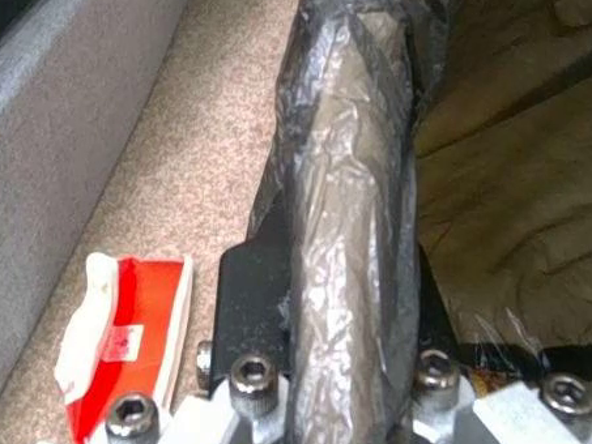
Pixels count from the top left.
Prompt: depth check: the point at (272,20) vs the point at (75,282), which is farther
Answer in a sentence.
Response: Ranking the point at (272,20) and the point at (75,282) by depth, the farther comes out as the point at (272,20).

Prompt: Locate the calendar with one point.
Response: I'd need a view that shows the calendar, and this one doesn't.

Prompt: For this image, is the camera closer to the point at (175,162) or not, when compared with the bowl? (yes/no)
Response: I don't see a bowl.

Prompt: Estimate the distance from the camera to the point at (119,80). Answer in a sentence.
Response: The point at (119,80) appears at a camera distance of 66.3 cm.

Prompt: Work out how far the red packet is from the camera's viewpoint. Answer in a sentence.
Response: The red packet has a depth from the camera of 56.1 cm.

